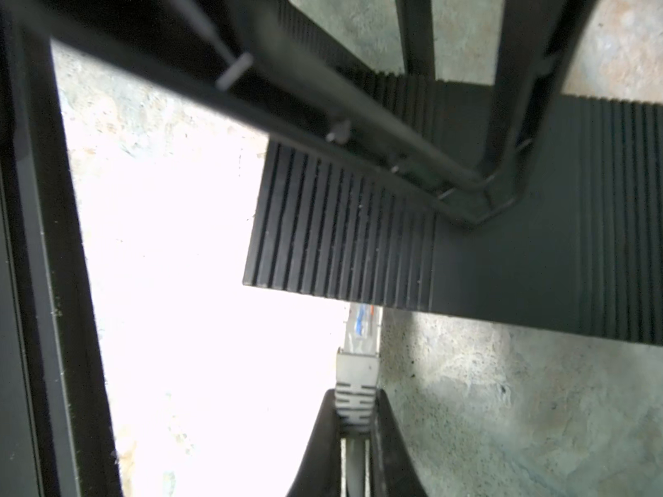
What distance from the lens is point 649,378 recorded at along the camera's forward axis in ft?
0.308

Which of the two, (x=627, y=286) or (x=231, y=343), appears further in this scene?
(x=231, y=343)

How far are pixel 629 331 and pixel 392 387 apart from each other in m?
0.075

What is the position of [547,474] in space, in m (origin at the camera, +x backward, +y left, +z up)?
(-0.099, -0.080, -0.079)

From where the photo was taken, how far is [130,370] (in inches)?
5.06

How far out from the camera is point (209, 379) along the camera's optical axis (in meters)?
0.122

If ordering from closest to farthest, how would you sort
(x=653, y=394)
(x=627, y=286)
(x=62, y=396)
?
(x=627, y=286), (x=653, y=394), (x=62, y=396)

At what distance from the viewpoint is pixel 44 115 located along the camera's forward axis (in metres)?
0.143

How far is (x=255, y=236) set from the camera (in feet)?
0.289

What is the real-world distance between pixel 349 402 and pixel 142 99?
148 millimetres

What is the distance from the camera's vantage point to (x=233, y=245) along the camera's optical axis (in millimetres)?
123

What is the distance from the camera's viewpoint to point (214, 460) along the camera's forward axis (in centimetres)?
12.0

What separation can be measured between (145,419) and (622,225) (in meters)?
0.186

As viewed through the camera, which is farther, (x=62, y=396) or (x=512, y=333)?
(x=62, y=396)

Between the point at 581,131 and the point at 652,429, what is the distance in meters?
0.105

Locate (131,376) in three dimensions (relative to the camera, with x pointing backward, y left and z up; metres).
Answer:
(-0.128, 0.084, -0.051)

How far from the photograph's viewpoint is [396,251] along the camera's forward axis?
0.269ft

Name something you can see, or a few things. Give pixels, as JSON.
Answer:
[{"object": "plug", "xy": [358, 343]}]
